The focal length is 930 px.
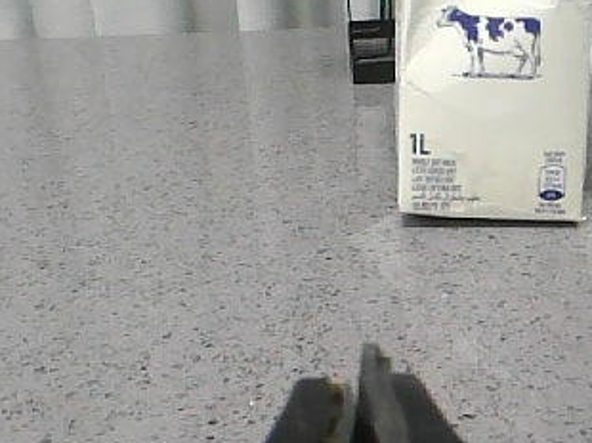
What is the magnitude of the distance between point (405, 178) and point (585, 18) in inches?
3.61

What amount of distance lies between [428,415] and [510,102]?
263 mm

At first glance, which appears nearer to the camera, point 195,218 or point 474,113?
point 474,113

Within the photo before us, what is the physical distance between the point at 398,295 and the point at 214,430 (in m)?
0.093

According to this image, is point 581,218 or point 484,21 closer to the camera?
point 484,21

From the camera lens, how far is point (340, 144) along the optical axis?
493 mm

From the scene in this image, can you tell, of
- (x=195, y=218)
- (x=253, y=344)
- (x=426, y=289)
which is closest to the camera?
(x=253, y=344)

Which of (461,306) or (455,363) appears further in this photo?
(461,306)

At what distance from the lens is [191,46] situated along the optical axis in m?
0.733

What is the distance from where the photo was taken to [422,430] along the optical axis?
0.334 ft

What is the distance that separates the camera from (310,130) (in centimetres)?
51.7

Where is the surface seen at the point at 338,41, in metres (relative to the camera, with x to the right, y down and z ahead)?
(0.033, -0.139, 0.720)

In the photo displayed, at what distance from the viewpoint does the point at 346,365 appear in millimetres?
292

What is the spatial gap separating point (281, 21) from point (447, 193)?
44.3cm

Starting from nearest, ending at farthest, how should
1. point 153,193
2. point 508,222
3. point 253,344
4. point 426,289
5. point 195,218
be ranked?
1. point 253,344
2. point 426,289
3. point 508,222
4. point 195,218
5. point 153,193

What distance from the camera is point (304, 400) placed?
4.43 inches

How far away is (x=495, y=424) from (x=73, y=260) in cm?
19.6

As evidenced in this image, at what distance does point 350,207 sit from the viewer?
0.411m

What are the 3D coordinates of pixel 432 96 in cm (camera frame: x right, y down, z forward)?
(5.3, -4.8, 35.8)

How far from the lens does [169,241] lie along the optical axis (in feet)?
1.288

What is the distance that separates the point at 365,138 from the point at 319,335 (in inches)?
8.19

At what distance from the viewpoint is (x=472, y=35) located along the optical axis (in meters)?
0.345

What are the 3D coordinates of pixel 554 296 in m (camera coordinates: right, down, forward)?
(0.090, 0.026, 0.320)
